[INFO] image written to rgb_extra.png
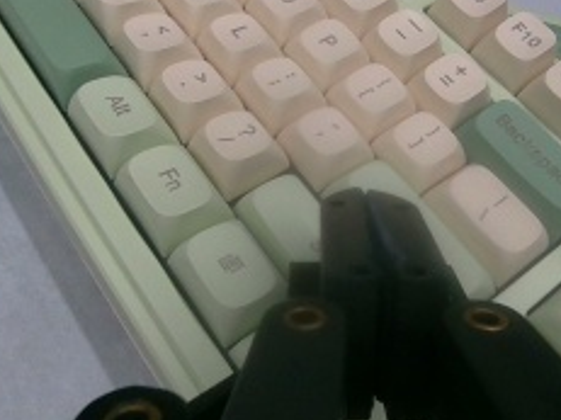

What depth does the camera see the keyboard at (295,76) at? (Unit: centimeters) 13.2
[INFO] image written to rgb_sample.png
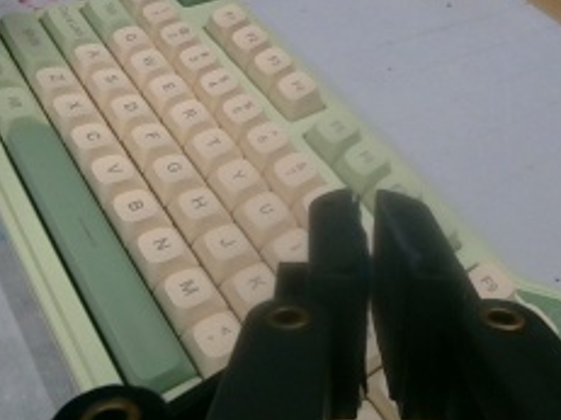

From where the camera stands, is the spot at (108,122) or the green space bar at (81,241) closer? green space bar at (81,241)
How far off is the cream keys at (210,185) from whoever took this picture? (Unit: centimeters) 20.2
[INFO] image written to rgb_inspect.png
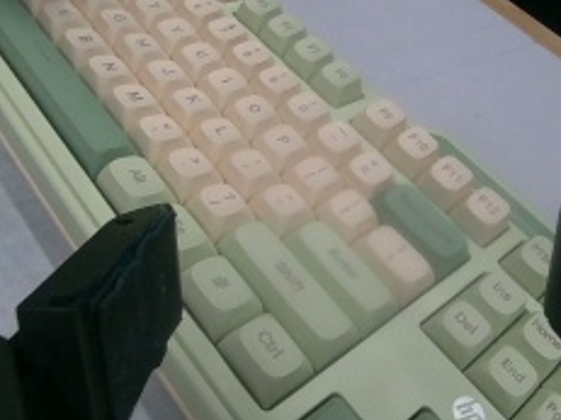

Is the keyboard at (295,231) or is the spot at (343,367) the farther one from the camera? keyboard at (295,231)
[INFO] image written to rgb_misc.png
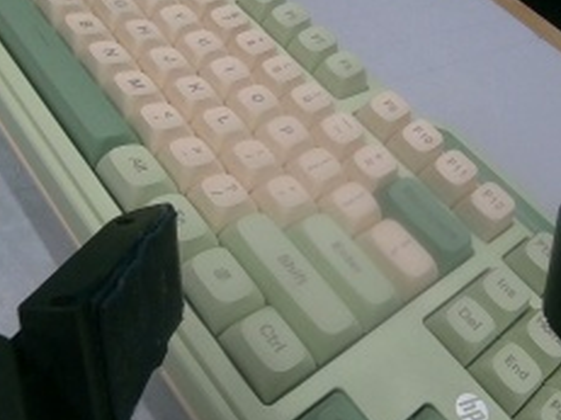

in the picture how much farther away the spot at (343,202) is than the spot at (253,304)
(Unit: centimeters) 3.1
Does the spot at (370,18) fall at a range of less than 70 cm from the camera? Yes.
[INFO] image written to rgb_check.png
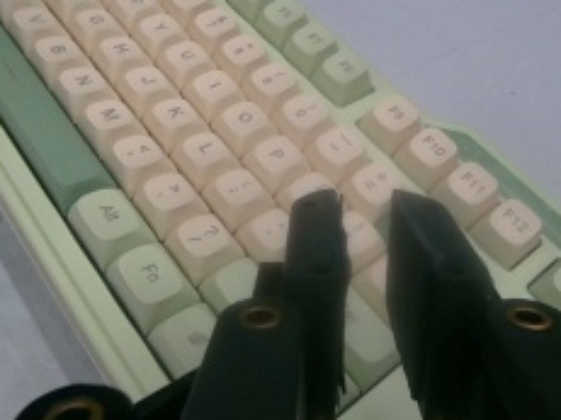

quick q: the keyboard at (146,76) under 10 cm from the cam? No.
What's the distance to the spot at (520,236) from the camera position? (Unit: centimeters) 16.2
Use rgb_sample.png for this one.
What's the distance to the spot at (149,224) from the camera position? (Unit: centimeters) 18.3
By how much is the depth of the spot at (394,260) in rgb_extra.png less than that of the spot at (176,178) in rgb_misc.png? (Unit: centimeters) 9.5
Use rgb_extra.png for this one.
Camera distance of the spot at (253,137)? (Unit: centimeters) 12.2
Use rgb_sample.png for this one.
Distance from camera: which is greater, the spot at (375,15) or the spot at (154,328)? spot at (375,15)
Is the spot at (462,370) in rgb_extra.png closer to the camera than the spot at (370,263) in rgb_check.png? Yes.
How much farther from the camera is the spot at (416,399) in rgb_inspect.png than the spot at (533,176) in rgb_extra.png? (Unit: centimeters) 2.9
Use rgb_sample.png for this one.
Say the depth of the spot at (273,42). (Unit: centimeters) 25.2
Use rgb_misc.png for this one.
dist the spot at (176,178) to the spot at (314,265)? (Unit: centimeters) 5.3
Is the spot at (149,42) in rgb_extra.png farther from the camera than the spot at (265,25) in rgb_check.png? No.
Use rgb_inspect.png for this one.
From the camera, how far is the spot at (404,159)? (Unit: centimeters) 20.6
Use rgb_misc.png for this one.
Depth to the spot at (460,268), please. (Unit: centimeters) 18.0
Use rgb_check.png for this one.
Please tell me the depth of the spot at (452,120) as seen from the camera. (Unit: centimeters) 25.3
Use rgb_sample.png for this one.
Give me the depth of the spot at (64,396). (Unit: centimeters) 17.1
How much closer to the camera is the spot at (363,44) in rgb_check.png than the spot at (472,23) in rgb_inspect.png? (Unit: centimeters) 12.3
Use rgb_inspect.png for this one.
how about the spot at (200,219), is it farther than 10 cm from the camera Yes.
